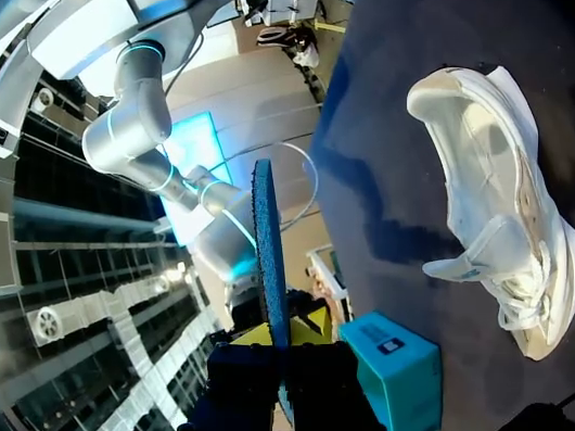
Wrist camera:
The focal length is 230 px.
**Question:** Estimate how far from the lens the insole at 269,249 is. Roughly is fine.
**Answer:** approximately 9 cm

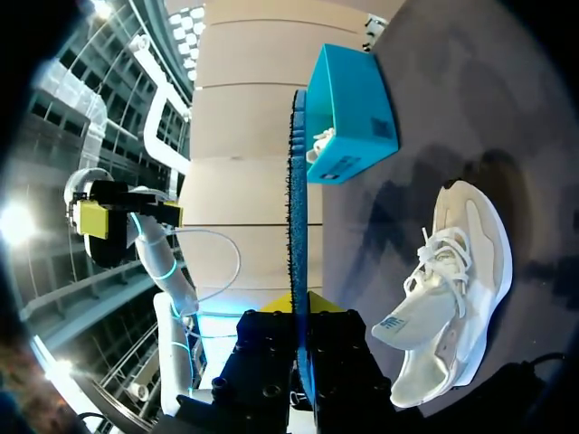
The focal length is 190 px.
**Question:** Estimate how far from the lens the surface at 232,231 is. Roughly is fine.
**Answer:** approximately 154 cm

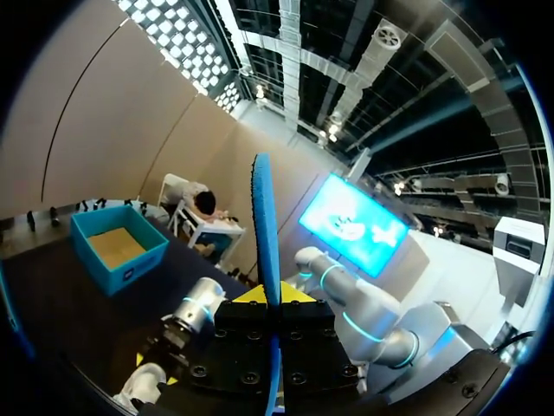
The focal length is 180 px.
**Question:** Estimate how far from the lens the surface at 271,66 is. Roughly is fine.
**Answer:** approximately 461 cm

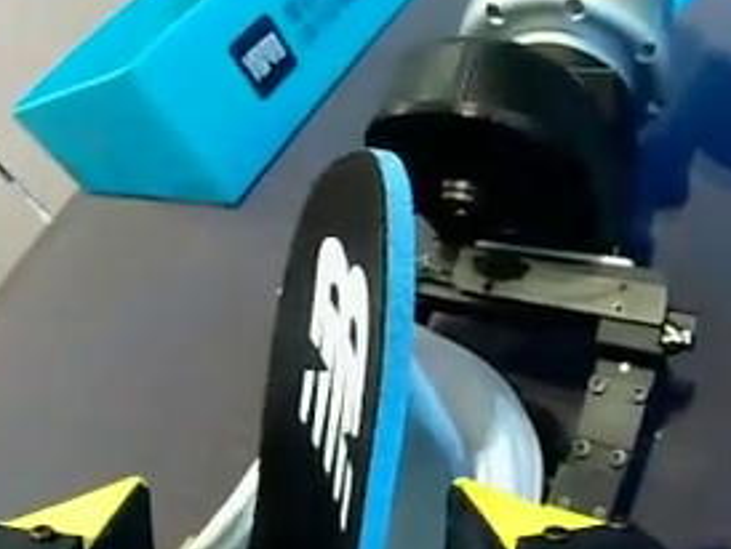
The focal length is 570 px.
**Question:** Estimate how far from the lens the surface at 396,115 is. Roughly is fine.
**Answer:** approximately 15 cm

